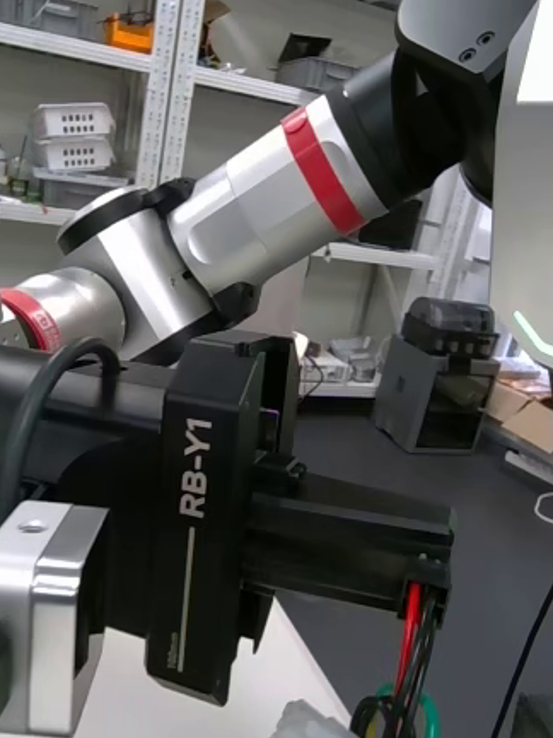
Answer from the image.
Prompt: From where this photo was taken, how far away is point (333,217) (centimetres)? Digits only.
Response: 47.3

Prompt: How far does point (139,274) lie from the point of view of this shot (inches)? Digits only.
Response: 18.6

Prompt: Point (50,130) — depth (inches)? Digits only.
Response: 106.5

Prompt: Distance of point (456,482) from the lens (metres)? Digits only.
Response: 3.367

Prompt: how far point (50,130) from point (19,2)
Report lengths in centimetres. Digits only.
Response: 49.4

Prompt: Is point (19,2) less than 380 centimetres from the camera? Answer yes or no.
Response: yes

